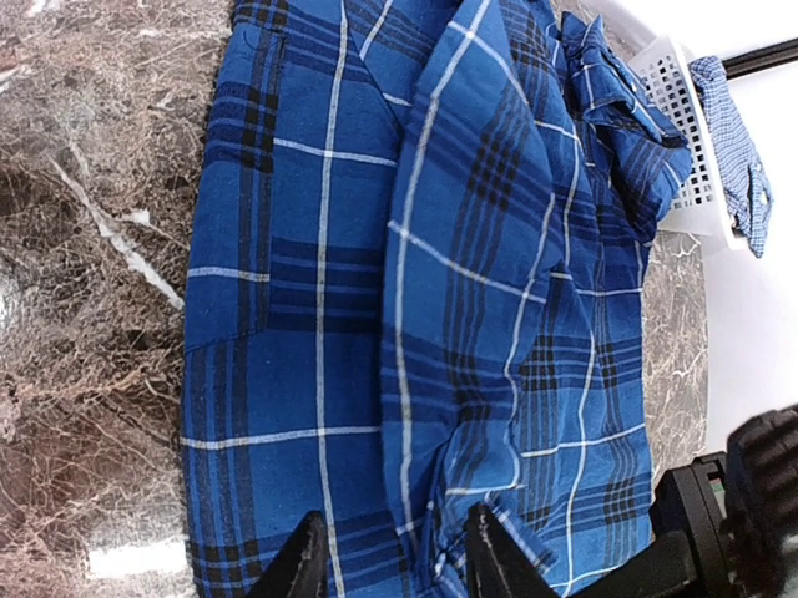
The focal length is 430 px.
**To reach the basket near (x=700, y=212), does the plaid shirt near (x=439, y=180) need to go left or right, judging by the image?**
right

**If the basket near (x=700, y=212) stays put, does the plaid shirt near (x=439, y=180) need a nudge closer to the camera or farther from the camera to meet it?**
farther

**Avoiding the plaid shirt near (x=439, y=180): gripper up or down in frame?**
down

